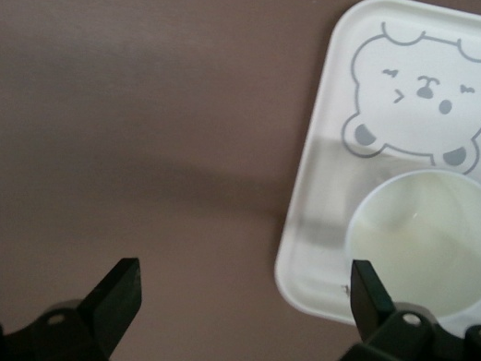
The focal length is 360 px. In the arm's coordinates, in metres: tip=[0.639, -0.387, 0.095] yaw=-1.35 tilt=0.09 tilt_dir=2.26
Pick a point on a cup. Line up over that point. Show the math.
Cup: pixel (428, 246)
Where the gripper would land: (264, 211)
Offset right in the image ≈ 0.109 m
Offset up in the image ≈ -0.016 m
Image right, in the arm's axes = (cos(yaw), sin(yaw)) = (cos(-1.35), sin(-1.35)) = (0.219, -0.976)
Image up, in the arm's axes = (-sin(yaw), cos(yaw)) = (0.976, 0.219)
Move = offset right × image right + offset up × image up = 0.109 × (0.219, -0.976) + (-0.016) × (0.976, 0.219) = (0.008, -0.110) m
Target = tip + move = (0.639, -0.387) + (0.008, -0.110) = (0.647, -0.497) m
Distance to move = √(0.008² + (-0.110)²) = 0.110 m
Lined up to begin with (within 0.02 m)? 0.110 ≥ 0.02, so no
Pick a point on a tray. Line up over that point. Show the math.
Tray: pixel (339, 85)
Where the gripper would land: (264, 211)
Offset right in the image ≈ 0.053 m
Offset up in the image ≈ 0.090 m
Image right, in the arm's axes = (cos(yaw), sin(yaw)) = (cos(-1.35), sin(-1.35)) = (0.219, -0.976)
Image up, in the arm's axes = (-sin(yaw), cos(yaw)) = (0.976, 0.219)
Move = offset right × image right + offset up × image up = 0.053 × (0.219, -0.976) + 0.090 × (0.976, 0.219) = (0.099, -0.032) m
Target = tip + move = (0.639, -0.387) + (0.099, -0.032) = (0.738, -0.419) m
Distance to move = √(0.099² + (-0.032)²) = 0.104 m
Lined up to begin with (within 0.02 m)? 0.104 ≥ 0.02, so no
